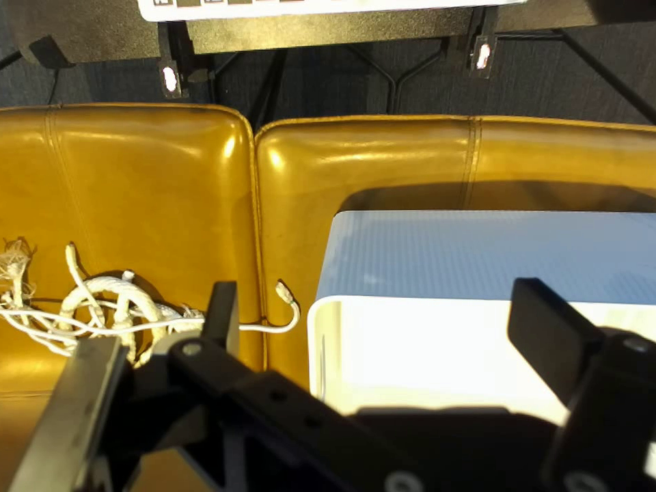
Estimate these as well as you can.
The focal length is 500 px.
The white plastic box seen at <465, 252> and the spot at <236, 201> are 24 centimetres apart.
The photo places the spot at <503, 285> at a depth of 41 centimetres.
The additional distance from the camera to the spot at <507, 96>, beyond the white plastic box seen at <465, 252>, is 70 centimetres.
